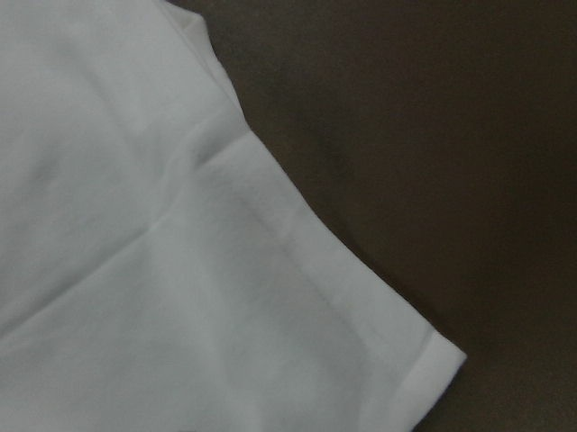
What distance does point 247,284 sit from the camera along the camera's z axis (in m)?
0.164

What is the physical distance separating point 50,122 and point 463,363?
0.626 feet

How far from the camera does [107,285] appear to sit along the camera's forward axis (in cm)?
16.4

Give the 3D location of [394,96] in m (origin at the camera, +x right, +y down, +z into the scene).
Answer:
(0.043, -0.049, 0.172)

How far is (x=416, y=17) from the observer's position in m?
0.174

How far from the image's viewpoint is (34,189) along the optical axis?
0.166m

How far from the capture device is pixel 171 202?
0.165m

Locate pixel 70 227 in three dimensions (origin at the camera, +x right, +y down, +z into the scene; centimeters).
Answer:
(-8.7, 0.5, 16.5)

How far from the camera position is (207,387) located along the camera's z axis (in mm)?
160

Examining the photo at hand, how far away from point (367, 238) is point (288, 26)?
94 millimetres

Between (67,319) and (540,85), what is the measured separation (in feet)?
0.699

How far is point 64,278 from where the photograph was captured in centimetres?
16.4

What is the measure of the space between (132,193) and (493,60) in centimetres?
15.7

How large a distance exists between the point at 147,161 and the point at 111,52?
48 mm

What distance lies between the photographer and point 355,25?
174 millimetres

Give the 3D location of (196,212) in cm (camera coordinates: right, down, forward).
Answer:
(-3.7, -0.1, 16.5)

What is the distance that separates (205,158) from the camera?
16.6cm

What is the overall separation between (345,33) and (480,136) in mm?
70
